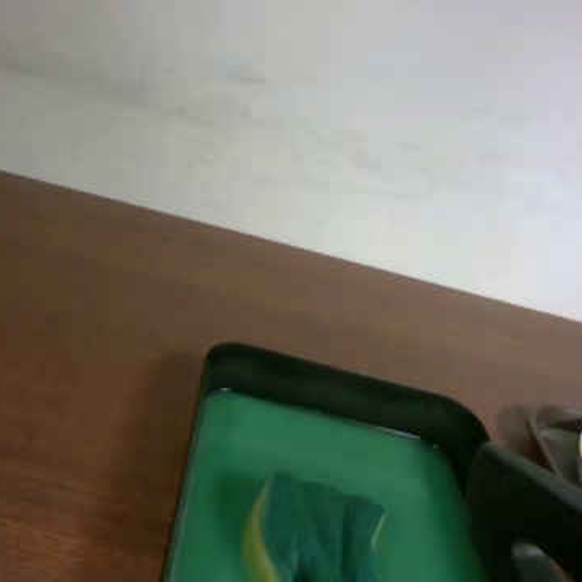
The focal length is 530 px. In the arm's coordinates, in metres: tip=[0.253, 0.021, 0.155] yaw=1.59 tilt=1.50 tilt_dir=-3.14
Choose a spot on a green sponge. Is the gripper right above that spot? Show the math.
Green sponge: pixel (312, 526)
Going straight down, the gripper lands: below the image
Gap right in the image ≈ 0.083 m
Gap up in the image ≈ 0.100 m
Image right, in the arm's axes = (cos(yaw), sin(yaw)) = (cos(1.59), sin(1.59)) = (-0.019, 1.000)
Image up, in the arm's axes = (-sin(yaw), cos(yaw)) = (-1.000, -0.019)
Move = gap right · image right + gap up · image up = 0.083 · (-0.019, 1.000) + 0.100 · (-1.000, -0.019) = (-0.102, 0.081) m
Goal = tip + move = (0.253, 0.021) + (-0.102, 0.081) = (0.151, 0.102) m
Length of the move = √((-0.102)² + 0.081²) = 0.130 m
Lined up (within 0.02 m)? 0.130 ≥ 0.02, so no
